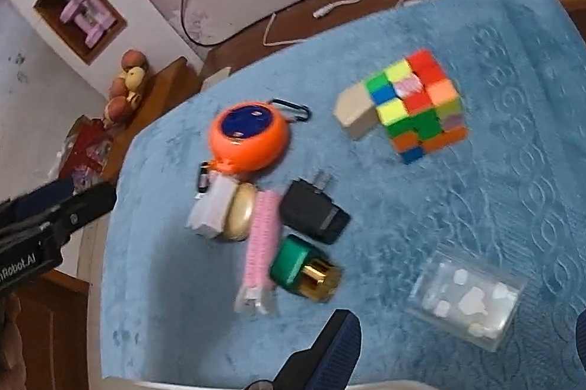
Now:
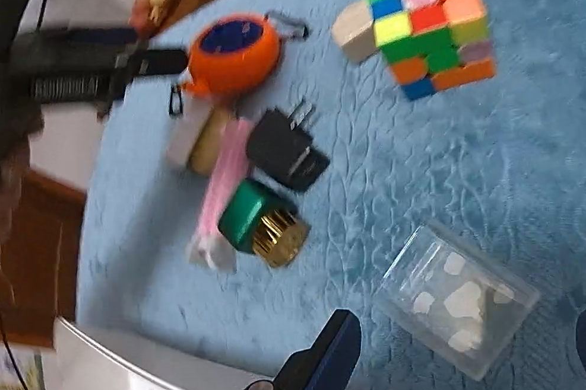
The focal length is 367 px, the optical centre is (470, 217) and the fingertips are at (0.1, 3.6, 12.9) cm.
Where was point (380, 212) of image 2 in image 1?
[399, 249]
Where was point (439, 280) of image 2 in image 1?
[451, 290]
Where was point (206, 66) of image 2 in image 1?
[230, 148]
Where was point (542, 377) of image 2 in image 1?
[539, 346]
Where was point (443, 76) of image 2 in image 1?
[430, 142]
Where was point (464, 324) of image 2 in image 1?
[475, 319]
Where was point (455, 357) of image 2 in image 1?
[473, 340]
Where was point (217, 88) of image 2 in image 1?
[241, 166]
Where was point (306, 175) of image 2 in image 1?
[334, 229]
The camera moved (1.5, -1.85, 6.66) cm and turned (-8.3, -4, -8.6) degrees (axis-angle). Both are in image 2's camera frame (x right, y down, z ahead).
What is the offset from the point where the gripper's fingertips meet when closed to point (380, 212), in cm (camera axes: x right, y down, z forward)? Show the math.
In image 1: (399, 249)
Lens distortion: small
Without the rotation = (399, 249) rotated by (8.3, 4, 8.6) degrees = (425, 187)
Disparity in x = 425 - 380 = 45 px
Pixels from centre = 425 - 470 = -45 px
Depth = (focal length × move right - pixels from centre × move ahead) / disparity = (367 × 1.5 - (-45) × 6.66) / 45 = (550.5 - (-299.7)) / 45 = 850.2 / 45 = 18.9 cm
Right of the camera = (x - centre x) × depth / focal length = (380 - 470) × 18.9 / 367 = -4.6 cm
Down from the camera = (y - centre y) × depth / focal length = (212 - 217) × 18.9 / 367 = -0.3 cm
Offset = (right, down, depth) - fingertips = (-4.6, -0.3, 18.9) - (0.1, 3.6, 12.9) = (-4.7, -3.9, 6.0) cm
Between the fingers? no
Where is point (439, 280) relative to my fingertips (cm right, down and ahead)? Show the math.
In image 1: (451, 290)
Lens distortion: small
Without the rotation = (451, 290) rotated by (8.3, 4, 8.6) degrees = (470, 234)
Disparity in y = 234 - 280 = -46 px
Pixels from centre = 234 - 217 = 17 px
Depth = (focal length × move down - pixels from centre × move ahead) / disparity = (367 × (-1.85) - 17 × 6.66) / (-46) = (-678.95 - 113.22) / (-46) = -792.17 / (-46) = 17.2 cm
Right of the camera = (x - centre x) × depth / focal length = (439 - 470) × 17.2 / 367 = -1.5 cm
Down from the camera = (y - centre y) × depth / focal length = (280 - 217) × 17.2 / 367 = 3.0 cm
Offset = (right, down, depth) - fingertips = (-1.5, 3.0, 17.2) - (0.1, 3.6, 12.9) = (-1.6, -0.6, 4.3) cm
Between the fingers? no
